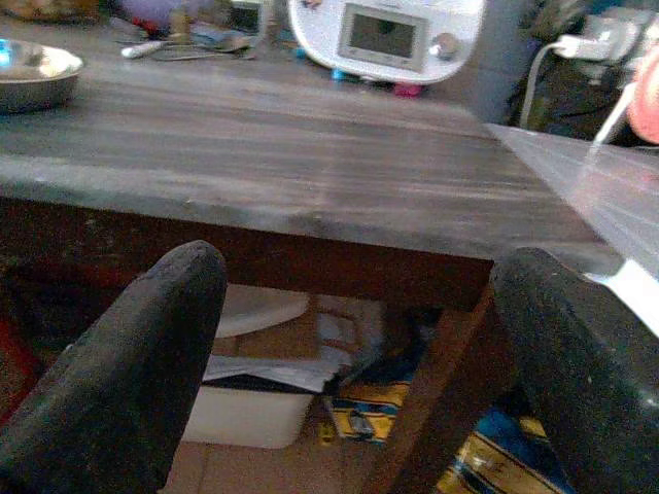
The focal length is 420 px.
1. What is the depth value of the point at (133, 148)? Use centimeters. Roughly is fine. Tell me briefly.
The point at (133, 148) sits 29 centimeters from the camera.
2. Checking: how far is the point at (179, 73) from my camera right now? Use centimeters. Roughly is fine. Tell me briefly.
Measured from the camera, the point at (179, 73) is 47 centimeters away.
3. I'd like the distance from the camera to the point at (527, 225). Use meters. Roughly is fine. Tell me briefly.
The range from the camera to the point at (527, 225) is 0.31 meters.
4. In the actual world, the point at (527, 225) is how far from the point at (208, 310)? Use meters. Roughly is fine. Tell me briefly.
As the crow flies, the point at (527, 225) to the point at (208, 310) is 0.28 meters.
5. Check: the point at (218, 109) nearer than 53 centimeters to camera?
Yep
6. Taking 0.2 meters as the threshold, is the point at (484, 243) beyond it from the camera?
Yep
